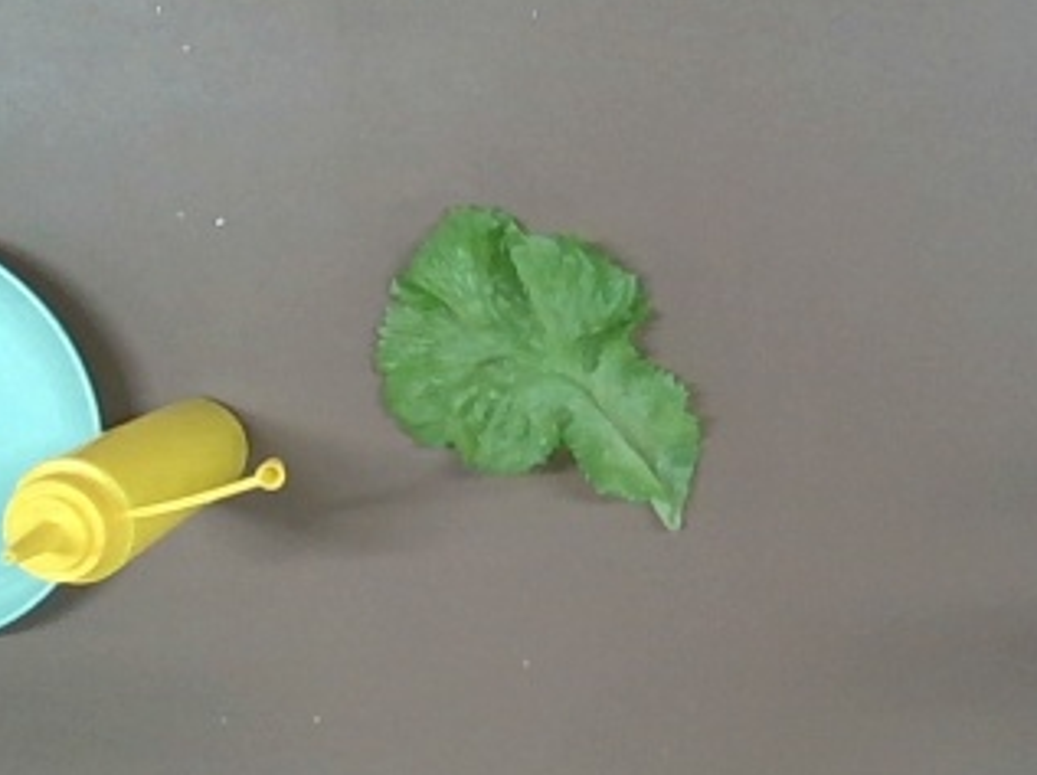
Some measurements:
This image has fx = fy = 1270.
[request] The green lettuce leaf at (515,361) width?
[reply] 143 mm
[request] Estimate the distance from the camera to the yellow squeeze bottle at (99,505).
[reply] 445 mm
